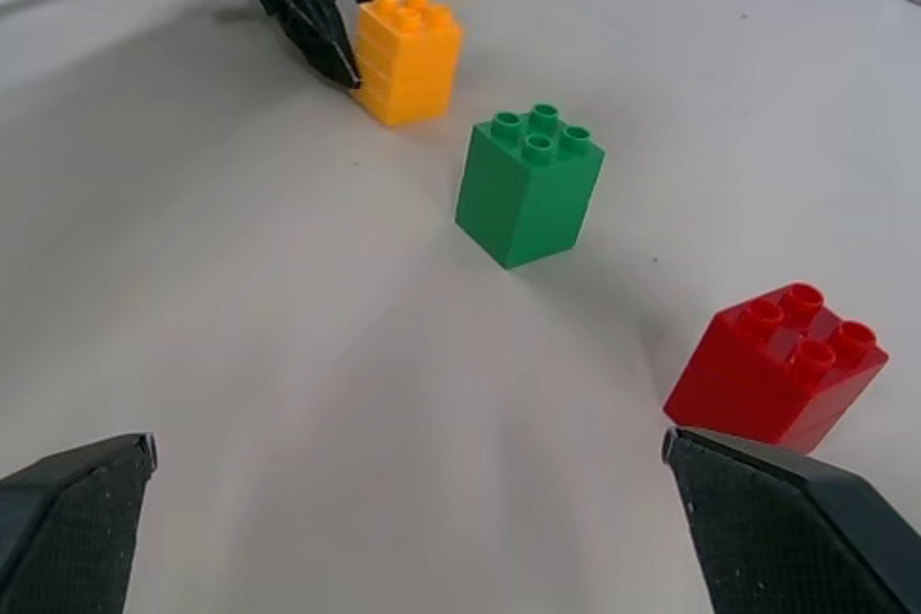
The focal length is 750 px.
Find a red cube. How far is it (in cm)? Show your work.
Position in the image: (774, 370)
Edges: (706, 327), (837, 421)
Size in pixels = sqrt((837 - 706)^2 + (421 - 327)^2) = 161 px
Actual size ≈ 4.2 cm
Depth = focal length * actual size / size in pixels = 750 * 4.2 / 161 = 19.6 cm
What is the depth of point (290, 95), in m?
0.324
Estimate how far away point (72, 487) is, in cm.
7.7
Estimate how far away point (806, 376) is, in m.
0.176
